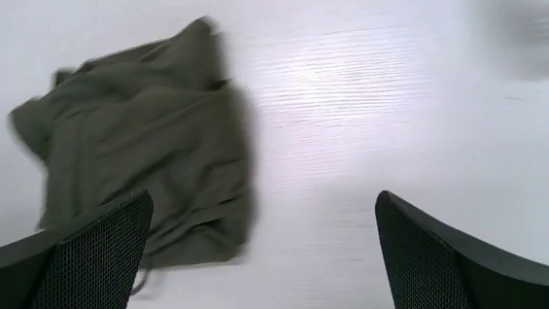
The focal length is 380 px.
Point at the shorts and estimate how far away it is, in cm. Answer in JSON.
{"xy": [142, 166], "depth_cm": 37.2}
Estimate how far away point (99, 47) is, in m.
0.45
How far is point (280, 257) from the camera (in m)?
0.39
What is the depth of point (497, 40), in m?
0.35
